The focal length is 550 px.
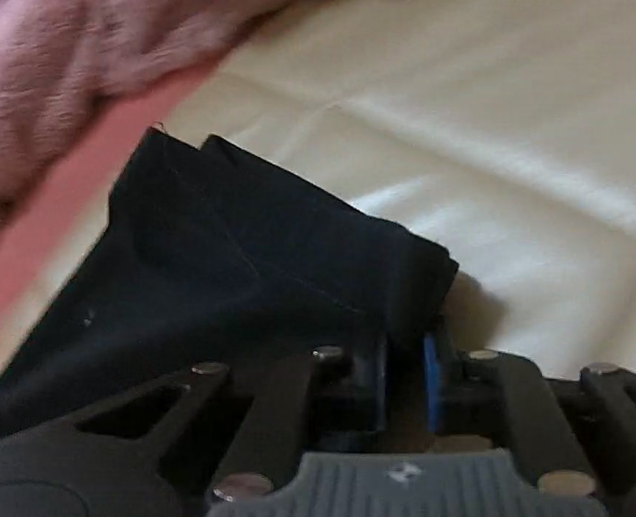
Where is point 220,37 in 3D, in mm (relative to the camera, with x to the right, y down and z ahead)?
(-76, -160, 380)

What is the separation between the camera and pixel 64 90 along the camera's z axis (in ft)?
1.316

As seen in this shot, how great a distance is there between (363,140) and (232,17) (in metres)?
0.191

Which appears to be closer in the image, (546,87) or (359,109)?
(546,87)

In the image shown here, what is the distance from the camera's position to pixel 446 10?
10.86 inches

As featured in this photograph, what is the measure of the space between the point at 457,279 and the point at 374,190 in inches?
2.41

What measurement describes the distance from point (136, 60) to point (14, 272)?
19.3 cm

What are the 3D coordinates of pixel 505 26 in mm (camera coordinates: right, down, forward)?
(92, -116, 246)

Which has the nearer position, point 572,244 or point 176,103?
point 572,244

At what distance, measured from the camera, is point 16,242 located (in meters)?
0.408

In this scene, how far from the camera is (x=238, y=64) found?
1.190 feet

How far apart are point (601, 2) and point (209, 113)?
0.243 meters

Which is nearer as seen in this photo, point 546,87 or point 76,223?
point 546,87

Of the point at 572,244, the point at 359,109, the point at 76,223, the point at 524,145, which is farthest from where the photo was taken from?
the point at 76,223

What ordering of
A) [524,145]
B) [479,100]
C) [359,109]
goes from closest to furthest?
[524,145] → [479,100] → [359,109]

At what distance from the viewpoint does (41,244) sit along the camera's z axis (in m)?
0.391

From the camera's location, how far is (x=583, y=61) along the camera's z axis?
0.210 metres

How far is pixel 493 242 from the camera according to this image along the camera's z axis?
0.191 meters

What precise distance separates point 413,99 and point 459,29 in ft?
0.172

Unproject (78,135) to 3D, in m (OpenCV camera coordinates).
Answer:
(-0.205, -0.097, 0.427)

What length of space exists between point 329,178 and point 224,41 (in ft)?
0.638

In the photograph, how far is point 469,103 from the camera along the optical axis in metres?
0.231

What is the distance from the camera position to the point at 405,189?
0.225 metres
